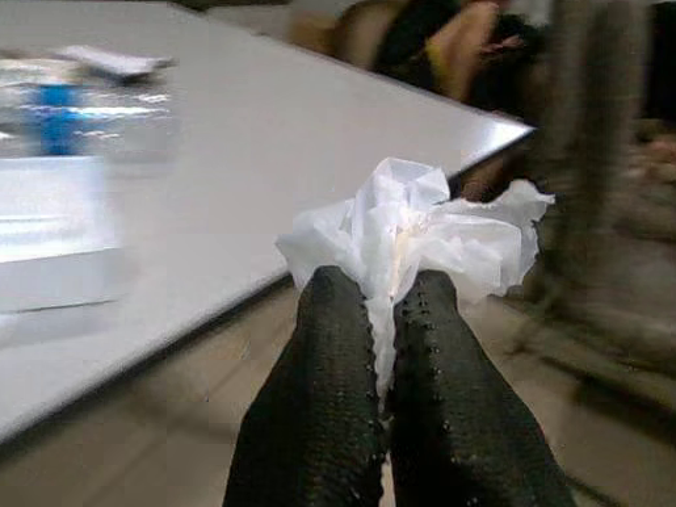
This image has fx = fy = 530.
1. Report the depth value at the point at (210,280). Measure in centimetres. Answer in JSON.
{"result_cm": 29.2}
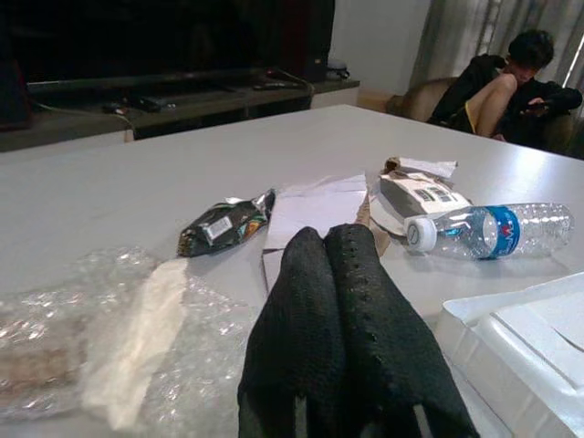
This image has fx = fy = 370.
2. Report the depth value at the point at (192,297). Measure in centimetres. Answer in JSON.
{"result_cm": 24.9}
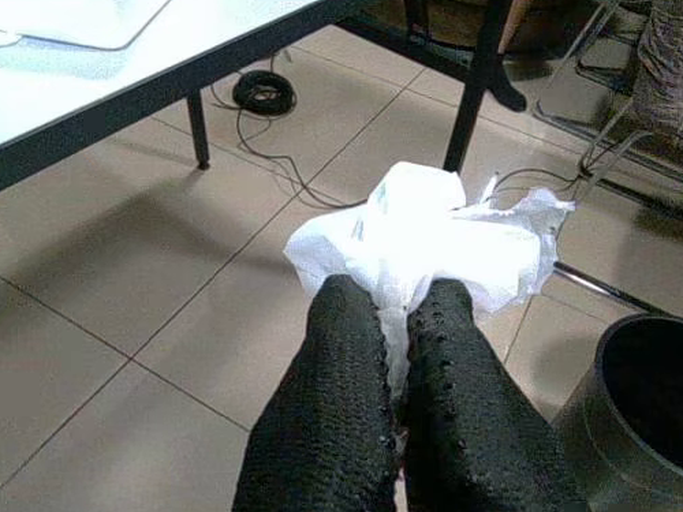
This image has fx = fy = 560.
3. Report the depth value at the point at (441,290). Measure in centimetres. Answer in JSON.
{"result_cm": 8.5}
